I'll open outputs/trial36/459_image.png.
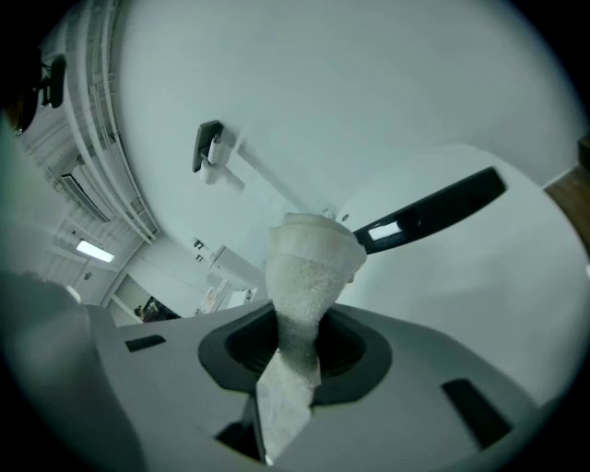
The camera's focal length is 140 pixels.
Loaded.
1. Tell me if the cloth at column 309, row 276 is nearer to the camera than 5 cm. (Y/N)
N
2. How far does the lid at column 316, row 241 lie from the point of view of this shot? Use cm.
8.2 cm
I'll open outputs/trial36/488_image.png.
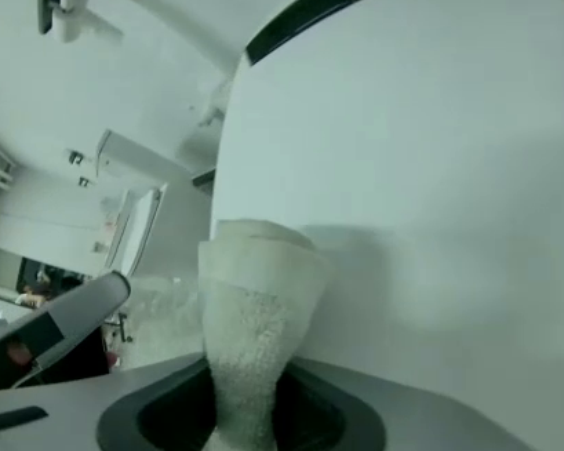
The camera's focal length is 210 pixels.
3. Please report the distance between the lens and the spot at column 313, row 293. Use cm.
8.4 cm
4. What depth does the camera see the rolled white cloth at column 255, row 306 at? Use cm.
7.8 cm
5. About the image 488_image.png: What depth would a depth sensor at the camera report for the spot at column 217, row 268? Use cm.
8.7 cm
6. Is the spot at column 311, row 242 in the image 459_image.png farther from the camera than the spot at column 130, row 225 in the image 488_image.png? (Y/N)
N
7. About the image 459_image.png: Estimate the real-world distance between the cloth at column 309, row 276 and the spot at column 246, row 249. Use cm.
130.1 cm
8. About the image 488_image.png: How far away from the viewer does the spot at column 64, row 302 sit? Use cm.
7.3 cm
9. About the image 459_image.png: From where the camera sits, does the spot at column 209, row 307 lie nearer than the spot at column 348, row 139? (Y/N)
N
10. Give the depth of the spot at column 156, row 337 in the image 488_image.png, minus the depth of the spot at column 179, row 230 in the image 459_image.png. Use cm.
-84.6 cm
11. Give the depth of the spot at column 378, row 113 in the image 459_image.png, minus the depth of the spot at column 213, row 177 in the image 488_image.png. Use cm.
-115.6 cm
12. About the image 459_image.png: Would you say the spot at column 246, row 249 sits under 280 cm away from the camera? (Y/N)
Y
